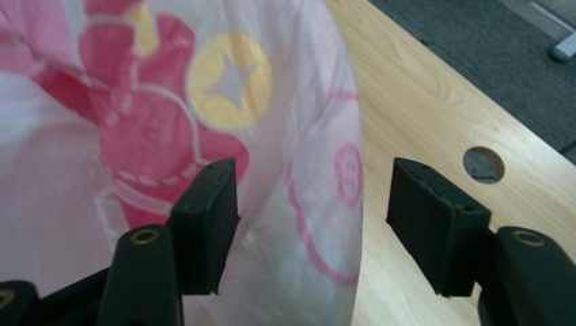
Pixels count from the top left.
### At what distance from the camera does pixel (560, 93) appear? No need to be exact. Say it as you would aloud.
forty-four inches

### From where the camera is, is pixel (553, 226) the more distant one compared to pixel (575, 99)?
no

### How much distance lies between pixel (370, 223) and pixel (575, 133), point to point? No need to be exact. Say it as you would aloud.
forty-seven inches

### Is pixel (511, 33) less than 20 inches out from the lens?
no

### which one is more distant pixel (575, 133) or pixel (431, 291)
pixel (575, 133)

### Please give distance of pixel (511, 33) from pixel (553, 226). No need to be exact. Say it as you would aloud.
forty-nine inches

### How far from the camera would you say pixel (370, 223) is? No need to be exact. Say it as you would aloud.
thirteen inches

